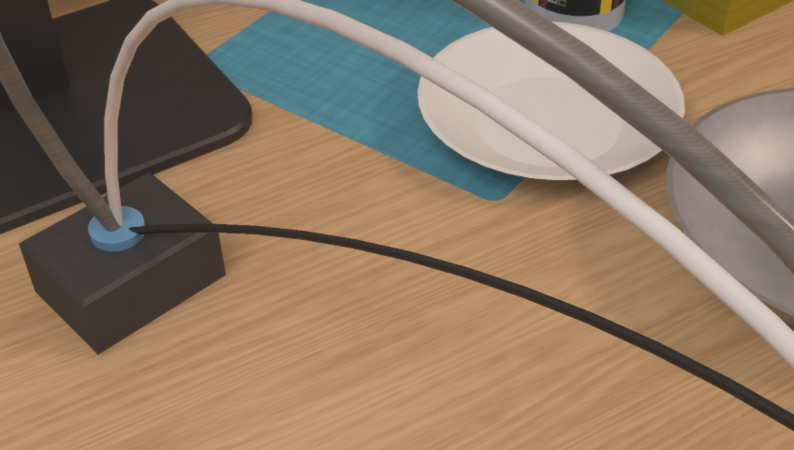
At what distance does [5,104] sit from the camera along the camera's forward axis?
2.094 feet

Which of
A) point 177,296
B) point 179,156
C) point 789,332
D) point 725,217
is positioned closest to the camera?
point 789,332

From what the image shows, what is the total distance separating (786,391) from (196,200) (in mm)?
310

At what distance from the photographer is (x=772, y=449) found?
1.556ft

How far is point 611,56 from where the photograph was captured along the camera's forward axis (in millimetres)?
660

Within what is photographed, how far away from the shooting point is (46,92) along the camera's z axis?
2.128ft

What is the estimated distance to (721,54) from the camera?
688mm

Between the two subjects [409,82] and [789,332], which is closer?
[789,332]

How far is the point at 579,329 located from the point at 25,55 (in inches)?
13.51

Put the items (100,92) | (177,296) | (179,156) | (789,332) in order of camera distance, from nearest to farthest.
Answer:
(789,332) < (177,296) < (179,156) < (100,92)

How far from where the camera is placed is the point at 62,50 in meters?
0.685

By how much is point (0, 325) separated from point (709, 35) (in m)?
0.454

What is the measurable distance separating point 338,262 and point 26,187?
0.174 metres

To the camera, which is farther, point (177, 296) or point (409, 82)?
point (409, 82)

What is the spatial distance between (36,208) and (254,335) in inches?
5.70

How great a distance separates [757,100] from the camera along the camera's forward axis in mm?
593

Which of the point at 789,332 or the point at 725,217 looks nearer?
the point at 789,332

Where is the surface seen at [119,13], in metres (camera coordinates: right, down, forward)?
(-0.177, -0.135, 0.714)

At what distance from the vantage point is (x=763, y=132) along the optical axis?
0.596 m

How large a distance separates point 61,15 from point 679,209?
16.79 inches

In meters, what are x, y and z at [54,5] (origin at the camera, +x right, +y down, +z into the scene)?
(-0.227, -0.146, 0.741)

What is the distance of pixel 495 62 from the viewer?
66.5 cm

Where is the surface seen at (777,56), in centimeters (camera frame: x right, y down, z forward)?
(23.4, -10.3, 68.6)
